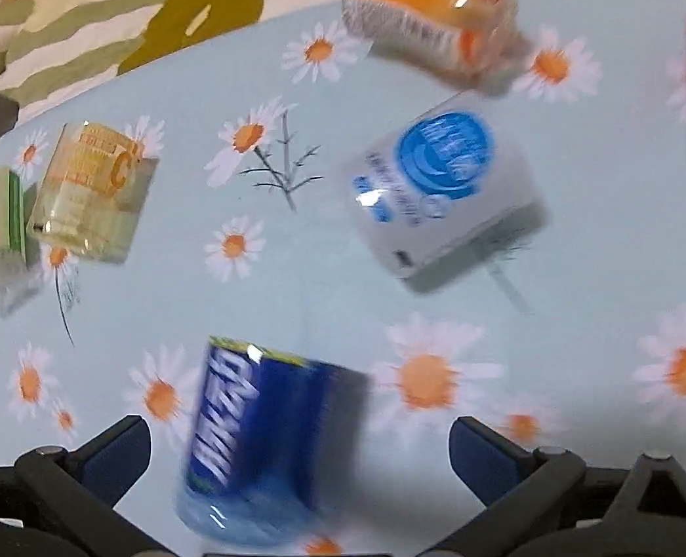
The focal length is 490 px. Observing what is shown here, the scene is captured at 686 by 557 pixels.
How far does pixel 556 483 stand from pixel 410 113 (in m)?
0.231

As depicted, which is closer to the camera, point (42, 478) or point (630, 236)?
point (42, 478)

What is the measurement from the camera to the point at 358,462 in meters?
0.227

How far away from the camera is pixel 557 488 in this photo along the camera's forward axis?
0.242 ft

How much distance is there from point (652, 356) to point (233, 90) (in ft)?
0.976

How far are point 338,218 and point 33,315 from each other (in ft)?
0.820

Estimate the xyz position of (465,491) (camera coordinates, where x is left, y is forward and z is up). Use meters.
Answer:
(-0.059, 0.209, -0.098)

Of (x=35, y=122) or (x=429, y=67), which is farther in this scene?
(x=35, y=122)

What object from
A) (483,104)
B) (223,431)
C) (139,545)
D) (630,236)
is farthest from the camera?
(483,104)

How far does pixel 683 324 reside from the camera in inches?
7.73

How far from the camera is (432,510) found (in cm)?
21.0

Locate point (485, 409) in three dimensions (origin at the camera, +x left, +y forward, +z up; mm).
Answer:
(-68, 217, -60)

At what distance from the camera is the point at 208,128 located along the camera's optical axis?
1.016 feet

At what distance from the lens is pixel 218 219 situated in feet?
0.943

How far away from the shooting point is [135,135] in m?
0.332

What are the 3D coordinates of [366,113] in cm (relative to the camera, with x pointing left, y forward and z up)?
(-1.5, 27.5, 9.7)

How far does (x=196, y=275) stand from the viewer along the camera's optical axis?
0.283 m

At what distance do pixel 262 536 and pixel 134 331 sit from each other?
16.1cm

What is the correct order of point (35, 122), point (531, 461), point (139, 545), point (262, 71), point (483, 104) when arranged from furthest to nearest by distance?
point (35, 122), point (262, 71), point (483, 104), point (531, 461), point (139, 545)

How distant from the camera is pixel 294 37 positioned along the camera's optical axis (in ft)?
1.010

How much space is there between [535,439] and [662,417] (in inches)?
2.58

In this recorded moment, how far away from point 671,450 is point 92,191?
0.353 meters

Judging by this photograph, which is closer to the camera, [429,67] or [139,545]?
[139,545]
